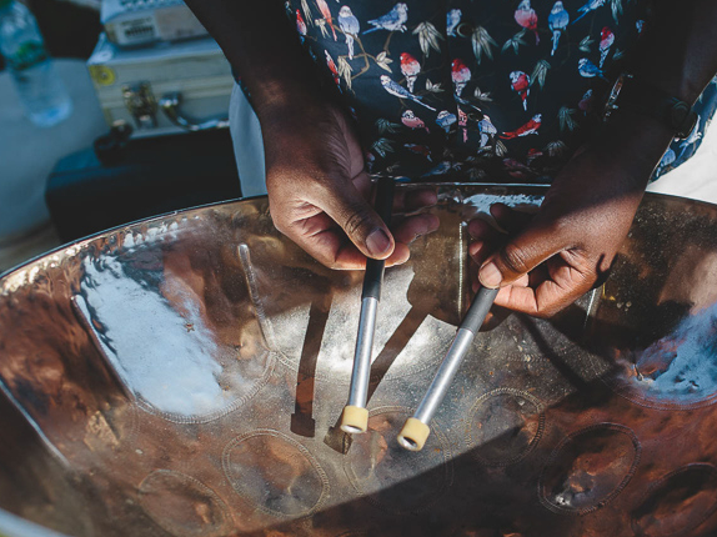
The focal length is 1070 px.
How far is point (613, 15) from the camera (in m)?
0.70
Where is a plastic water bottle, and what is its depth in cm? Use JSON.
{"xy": [28, 59], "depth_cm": 136.6}
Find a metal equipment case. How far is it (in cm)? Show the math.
Location: (163, 86)
Edge pixels: (94, 83), (231, 89)
Size in pixels = √((231 - 94)² + (89 - 83)²) = 137 px
Physical size ≈ 16.2 cm
Depth = focal length × physical size / size in pixels = 1070 × 16.2 / 137 = 126.5 cm
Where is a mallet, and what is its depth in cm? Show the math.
Location: (367, 322)
Edge pixels: (352, 432), (387, 177)
Size in pixels = √((387 - 352)² + (432 - 177)²) = 257 px
Physical size ≈ 16.7 cm
Depth = focal length × physical size / size in pixels = 1070 × 16.7 / 257 = 69.5 cm
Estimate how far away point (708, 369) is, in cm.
69.3
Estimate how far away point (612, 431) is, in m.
0.70
